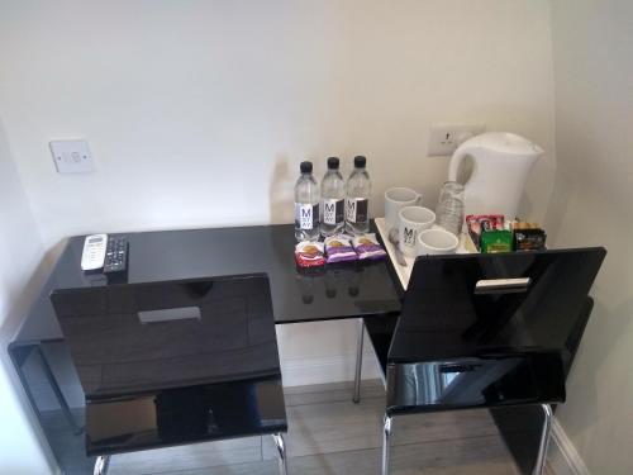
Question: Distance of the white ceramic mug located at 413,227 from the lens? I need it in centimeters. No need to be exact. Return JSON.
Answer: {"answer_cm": 158}

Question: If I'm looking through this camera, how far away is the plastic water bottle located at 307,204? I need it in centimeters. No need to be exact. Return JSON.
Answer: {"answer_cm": 165}

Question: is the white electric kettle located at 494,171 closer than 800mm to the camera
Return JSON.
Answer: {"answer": false}

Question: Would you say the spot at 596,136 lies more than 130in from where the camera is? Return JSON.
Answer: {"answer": false}

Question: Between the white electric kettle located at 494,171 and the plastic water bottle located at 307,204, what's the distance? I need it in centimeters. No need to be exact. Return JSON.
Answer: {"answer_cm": 45}

